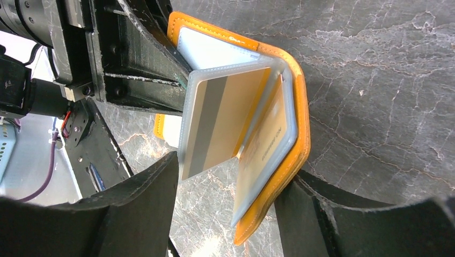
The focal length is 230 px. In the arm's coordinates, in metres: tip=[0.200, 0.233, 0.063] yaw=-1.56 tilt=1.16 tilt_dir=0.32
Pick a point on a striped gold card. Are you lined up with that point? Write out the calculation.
Striped gold card: pixel (220, 123)
Going straight down, the gripper lands at: (227, 155)
Error right in the picture: about 0.008 m (measured parallel to the ground, though from here the point appears left of the landing spot)
Error up in the picture: about 0.018 m
Picture right, in the arm's axes = (cos(yaw), sin(yaw)) = (cos(-1.56), sin(-1.56)) = (0.011, -1.000)
Picture up, in the arm's axes = (-sin(yaw), cos(yaw)) = (1.000, 0.011)
Move = error right * picture right + error up * picture up = 0.008 * (0.011, -1.000) + 0.018 * (1.000, 0.011) = (0.018, -0.008) m
Target = tip + move = (0.200, 0.233) + (0.018, -0.008) = (0.218, 0.225) m
Length of the move = sqrt(0.018^2 + (-0.008)^2) = 0.01970 m
Lined up (within 0.02 m)? 0.01970 < 0.02, so yes
